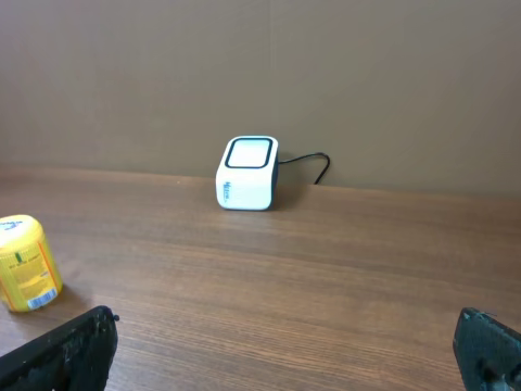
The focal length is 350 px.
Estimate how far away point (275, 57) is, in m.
0.59
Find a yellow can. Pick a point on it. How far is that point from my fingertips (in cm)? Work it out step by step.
Where the fingertips would meet: pixel (284, 323), depth ≈ 9.5 cm
Yellow can: pixel (10, 240), depth ≈ 33.7 cm
Ahead = object depth - fingertip depth = 33.7 - 9.5 = 24.2 cm
Right of the fingertips ≈ -26.6 cm
Down from the fingertips ≈ 1.0 cm
Straight-line distance = sqrt(ahead^2 + right^2 + down^2) = sqrt(24.2^2 + (-26.6)^2 + 1.0^2) = 36.0 cm
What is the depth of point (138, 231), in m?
0.52
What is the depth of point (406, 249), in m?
0.45
